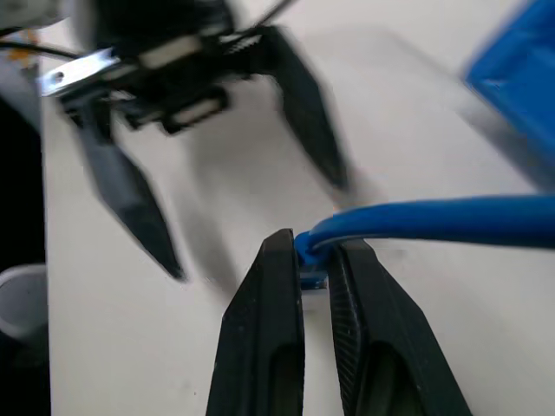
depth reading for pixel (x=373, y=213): 57 mm
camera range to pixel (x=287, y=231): 87 mm
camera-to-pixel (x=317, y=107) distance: 136 mm
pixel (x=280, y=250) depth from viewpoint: 78 mm
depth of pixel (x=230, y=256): 178 mm
